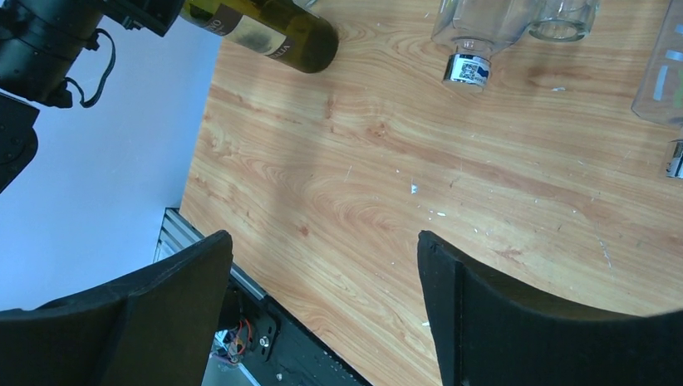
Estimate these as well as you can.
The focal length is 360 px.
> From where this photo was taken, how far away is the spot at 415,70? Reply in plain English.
In camera coordinates, the spot at 415,70 has a depth of 15.6 inches.
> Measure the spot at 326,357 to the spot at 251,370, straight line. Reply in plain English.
Measured point to point, the spot at 326,357 and the spot at 251,370 are 6.3 inches apart.
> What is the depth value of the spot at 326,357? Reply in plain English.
The distance between the camera and the spot at 326,357 comes out to 17.7 inches.
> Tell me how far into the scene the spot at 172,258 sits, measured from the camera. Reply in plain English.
The camera is separated from the spot at 172,258 by 4.2 inches.
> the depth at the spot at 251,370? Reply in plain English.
The distance between the lens and the spot at 251,370 is 21.2 inches.
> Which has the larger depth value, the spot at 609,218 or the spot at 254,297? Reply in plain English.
When the spot at 609,218 and the spot at 254,297 are compared by camera distance, the farther is the spot at 254,297.
